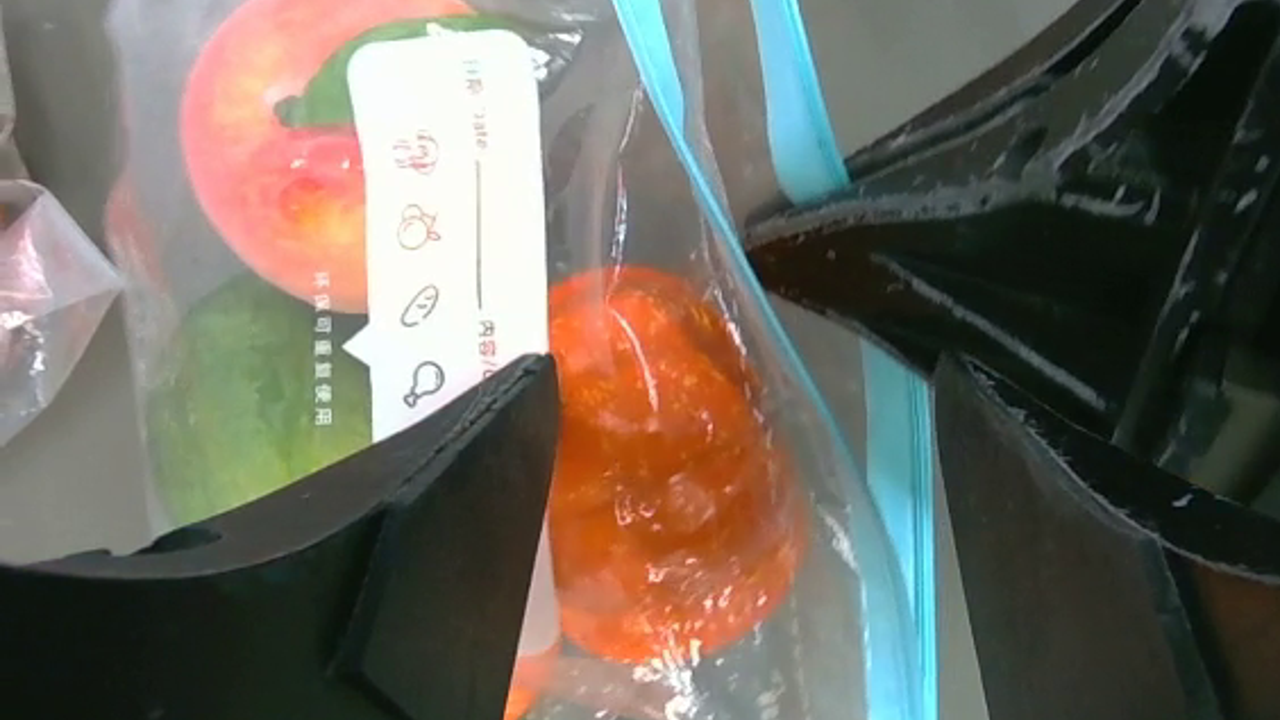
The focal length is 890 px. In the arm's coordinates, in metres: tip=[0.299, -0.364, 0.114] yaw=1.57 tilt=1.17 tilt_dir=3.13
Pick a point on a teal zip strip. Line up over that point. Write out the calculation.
Teal zip strip: at (890, 712)
Going straight down, the gripper lands at: (743, 405)
Offset right in the image ≈ 0.035 m
Offset up in the image ≈ -0.066 m
Image right, in the arm's axes = (cos(yaw), sin(yaw)) = (cos(1.57), sin(1.57)) = (0.001, 1.000)
Image up, in the arm's axes = (-sin(yaw), cos(yaw)) = (-1.000, 0.001)
Move = offset right * image right + offset up * image up = 0.035 * (0.001, 1.000) + (-0.066) * (-1.000, 0.001) = (0.066, 0.035) m
New position = tip + move = (0.299, -0.364) + (0.066, 0.035) = (0.365, -0.329) m
Length of the move = sqrt(0.066^2 + 0.035^2) = 0.075 m
Lined up before moving (within 0.02 m)? 0.075 >= 0.02, so no
